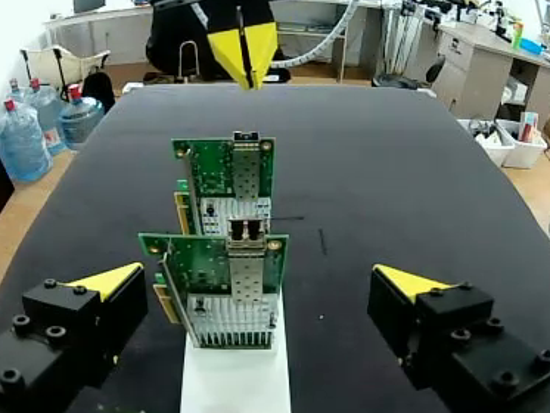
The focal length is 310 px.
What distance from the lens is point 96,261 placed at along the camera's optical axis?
28.0 cm

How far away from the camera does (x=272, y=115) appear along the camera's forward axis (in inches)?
20.02

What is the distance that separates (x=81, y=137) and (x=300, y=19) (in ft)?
6.903

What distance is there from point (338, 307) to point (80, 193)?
0.333 meters

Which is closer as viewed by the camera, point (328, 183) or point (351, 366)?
point (351, 366)

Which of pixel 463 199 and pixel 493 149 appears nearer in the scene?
pixel 463 199

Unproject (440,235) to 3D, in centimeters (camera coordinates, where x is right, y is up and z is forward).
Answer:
(19.4, -4.0, 33.0)

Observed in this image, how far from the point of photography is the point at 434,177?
40.7 centimetres

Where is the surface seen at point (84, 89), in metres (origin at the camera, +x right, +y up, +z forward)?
(-1.225, 0.713, 1.616)

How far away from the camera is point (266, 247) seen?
0.134 m

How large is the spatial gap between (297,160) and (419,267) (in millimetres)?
217

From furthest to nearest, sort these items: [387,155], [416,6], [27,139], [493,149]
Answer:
[416,6]
[493,149]
[27,139]
[387,155]

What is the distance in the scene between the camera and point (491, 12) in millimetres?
1898

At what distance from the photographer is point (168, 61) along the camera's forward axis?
5.591 ft

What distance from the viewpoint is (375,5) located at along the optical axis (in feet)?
6.563

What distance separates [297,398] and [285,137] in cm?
35.8

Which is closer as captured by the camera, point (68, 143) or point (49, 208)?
point (49, 208)

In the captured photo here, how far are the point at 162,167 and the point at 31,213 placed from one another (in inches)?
54.76

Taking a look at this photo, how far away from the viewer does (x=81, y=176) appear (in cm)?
36.9

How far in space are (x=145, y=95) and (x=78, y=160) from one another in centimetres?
22.5

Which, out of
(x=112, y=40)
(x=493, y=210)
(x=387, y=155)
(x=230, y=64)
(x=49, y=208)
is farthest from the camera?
(x=112, y=40)

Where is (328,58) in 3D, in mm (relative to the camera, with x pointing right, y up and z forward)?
(542, 1436, 2769)

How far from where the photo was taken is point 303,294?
277 millimetres
